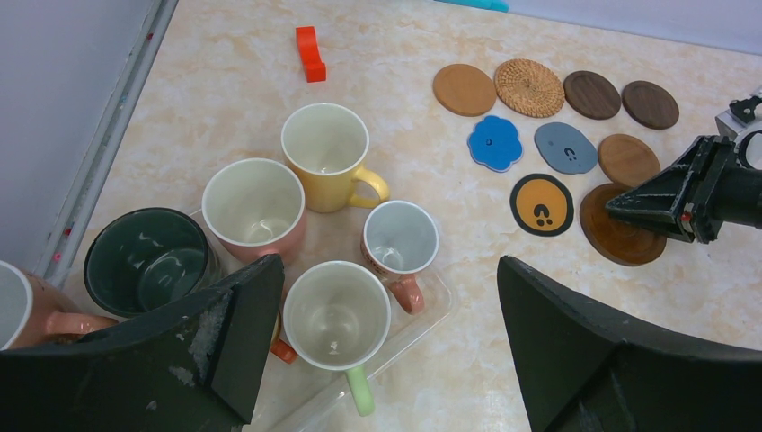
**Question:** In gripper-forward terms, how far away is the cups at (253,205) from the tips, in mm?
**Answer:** Roughly 179 millimeters.

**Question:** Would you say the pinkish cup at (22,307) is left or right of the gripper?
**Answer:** Left.

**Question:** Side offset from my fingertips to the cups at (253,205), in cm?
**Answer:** 13.5 centimeters left.

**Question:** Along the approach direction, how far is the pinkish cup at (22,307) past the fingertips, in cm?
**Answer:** Roughly 4.5 centimeters.

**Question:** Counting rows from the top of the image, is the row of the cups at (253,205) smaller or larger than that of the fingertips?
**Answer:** Smaller.

